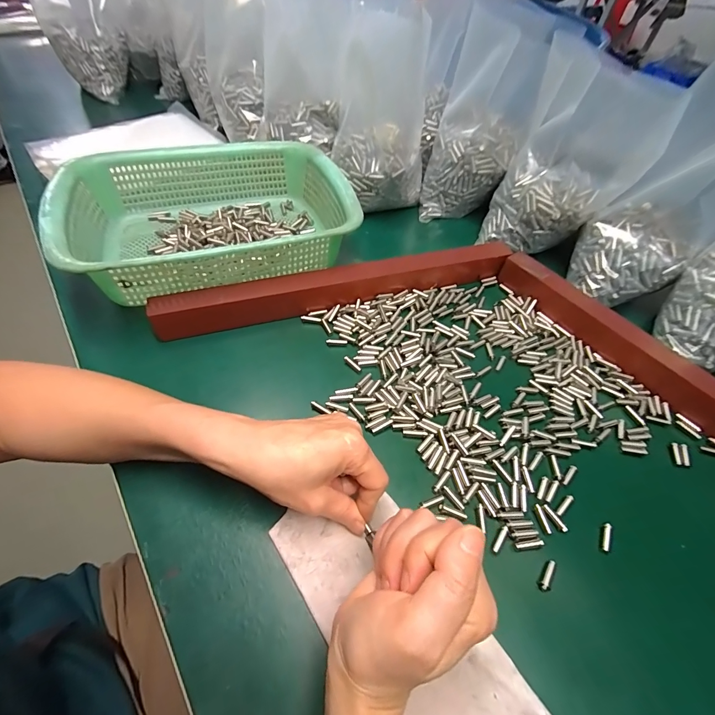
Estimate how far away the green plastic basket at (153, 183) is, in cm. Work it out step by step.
Endpoints: (39, 237), (362, 207)
Real size ~ 37.2 cm
Size in pixels = sqrt((362 - 39)**2 + (237 - 207)**2) = 324 px
Focal length ~ 350 px
Depth = focal length * real size / size in pixels = 350 * 37.2 / 324 = 40.2 cm
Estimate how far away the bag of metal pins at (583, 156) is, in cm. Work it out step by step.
Endpoints: (604, 53), (525, 253)
Real size ~ 25.1 cm
Size in pixels = sqrt((604 - 525)**2 + (253 - 53)**2) = 215 px
Depth = focal length * real size / size in pixels = 350 * 25.1 / 215 = 40.9 cm
